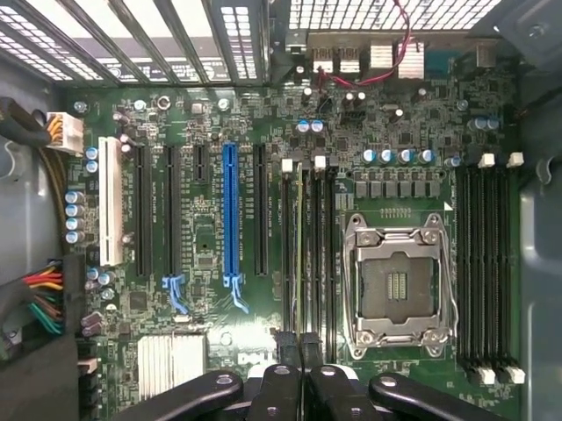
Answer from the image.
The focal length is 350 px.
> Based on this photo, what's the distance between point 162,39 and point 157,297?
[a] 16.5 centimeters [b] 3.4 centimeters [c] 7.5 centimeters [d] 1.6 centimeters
a
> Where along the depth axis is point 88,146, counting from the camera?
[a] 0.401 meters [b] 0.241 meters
b
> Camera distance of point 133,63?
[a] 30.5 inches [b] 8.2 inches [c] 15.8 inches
b
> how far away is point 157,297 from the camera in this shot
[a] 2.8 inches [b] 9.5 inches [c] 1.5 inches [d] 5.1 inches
b
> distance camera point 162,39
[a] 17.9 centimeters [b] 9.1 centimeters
a
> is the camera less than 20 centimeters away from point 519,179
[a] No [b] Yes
a
